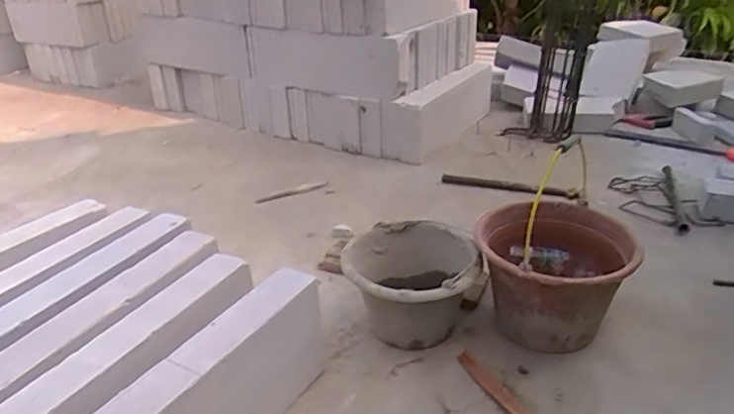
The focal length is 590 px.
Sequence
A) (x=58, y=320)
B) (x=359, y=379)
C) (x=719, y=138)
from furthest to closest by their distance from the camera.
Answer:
1. (x=719, y=138)
2. (x=359, y=379)
3. (x=58, y=320)

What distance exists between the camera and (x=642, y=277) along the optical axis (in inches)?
43.94

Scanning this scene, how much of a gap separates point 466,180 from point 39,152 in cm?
149.7

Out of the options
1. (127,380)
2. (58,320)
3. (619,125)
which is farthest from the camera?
(619,125)

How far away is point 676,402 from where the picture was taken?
36.44 inches

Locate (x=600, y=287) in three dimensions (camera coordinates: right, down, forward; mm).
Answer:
(357, 123, 895)

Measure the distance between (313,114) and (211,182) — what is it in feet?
1.429

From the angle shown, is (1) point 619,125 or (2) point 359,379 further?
(1) point 619,125

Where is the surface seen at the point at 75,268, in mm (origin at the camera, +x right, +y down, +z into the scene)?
(-518, 110, 1044)

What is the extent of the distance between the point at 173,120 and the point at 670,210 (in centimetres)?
179.7

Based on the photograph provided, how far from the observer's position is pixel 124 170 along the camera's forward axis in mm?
1975

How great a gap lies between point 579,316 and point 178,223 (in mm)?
754

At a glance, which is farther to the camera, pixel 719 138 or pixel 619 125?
pixel 619 125

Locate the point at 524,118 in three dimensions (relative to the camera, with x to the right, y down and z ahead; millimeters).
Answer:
(520, -292, 1938)

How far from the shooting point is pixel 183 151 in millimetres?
2048

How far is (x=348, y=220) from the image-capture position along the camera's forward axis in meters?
1.416

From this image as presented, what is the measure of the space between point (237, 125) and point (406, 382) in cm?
145.1

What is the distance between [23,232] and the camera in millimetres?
1197

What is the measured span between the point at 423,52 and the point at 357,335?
1253mm

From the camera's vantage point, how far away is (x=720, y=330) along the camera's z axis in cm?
102.1

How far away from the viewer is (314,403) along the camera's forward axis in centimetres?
95.7

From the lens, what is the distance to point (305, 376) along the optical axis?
96.5 centimetres

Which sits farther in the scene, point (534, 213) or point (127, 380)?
point (534, 213)
